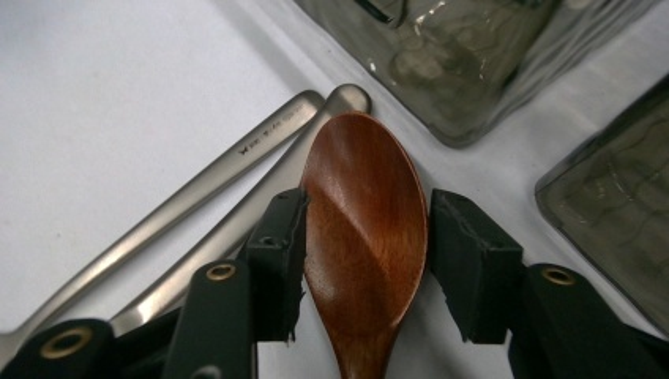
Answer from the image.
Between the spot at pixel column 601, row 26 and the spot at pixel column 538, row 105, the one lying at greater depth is the spot at pixel column 538, row 105.
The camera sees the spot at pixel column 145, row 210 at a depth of 12.3 centimeters.
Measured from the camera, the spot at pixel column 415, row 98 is 11.8 centimeters away.
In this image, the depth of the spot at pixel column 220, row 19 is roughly 15.7 centimeters.
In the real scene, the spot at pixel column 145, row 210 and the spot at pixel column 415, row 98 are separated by 10.4 centimeters, point to point.
